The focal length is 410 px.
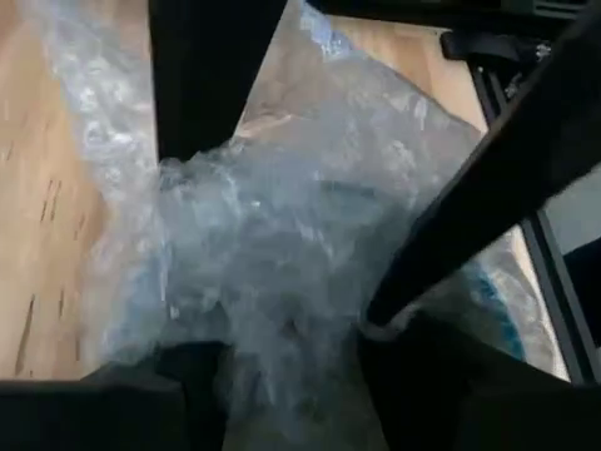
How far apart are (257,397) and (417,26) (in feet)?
1.173

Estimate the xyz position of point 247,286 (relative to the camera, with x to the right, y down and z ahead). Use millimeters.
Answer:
(-11, 13, 85)

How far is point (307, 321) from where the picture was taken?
87mm

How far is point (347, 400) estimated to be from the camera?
89 mm

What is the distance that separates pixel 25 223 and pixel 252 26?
0.591 ft

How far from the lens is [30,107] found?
0.790 ft

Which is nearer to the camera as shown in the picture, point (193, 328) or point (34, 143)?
point (193, 328)

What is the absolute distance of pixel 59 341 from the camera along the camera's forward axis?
17.8 cm

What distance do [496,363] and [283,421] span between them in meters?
0.044

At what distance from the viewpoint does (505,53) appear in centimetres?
34.7

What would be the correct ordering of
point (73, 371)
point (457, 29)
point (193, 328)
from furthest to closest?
point (457, 29), point (73, 371), point (193, 328)

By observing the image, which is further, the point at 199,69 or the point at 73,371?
the point at 73,371

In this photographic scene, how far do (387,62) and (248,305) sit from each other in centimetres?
29.0

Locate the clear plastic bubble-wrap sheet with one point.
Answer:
(273, 264)

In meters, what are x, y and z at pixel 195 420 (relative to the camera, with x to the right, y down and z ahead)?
(-0.016, 0.030, 0.061)

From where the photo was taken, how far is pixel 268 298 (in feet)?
0.280

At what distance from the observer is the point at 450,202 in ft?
0.235

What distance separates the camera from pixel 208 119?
9.5cm
